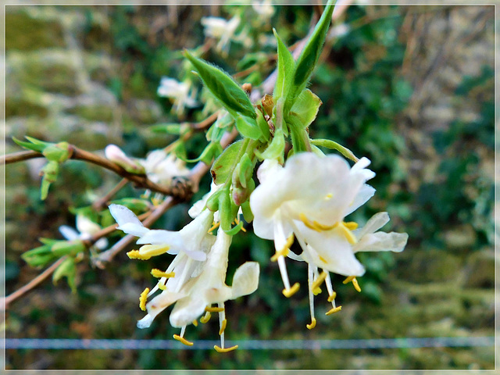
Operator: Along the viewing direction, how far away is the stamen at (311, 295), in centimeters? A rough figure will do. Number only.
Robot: 7
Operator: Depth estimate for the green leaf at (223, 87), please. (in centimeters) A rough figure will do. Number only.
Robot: 6
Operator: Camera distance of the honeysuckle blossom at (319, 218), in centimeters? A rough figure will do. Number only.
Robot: 6
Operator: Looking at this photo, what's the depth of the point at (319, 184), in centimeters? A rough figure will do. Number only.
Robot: 6
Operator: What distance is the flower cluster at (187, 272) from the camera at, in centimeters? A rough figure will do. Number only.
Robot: 7
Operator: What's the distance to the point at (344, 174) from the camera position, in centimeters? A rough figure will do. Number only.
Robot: 6
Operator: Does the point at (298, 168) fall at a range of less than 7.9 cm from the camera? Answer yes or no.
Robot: yes
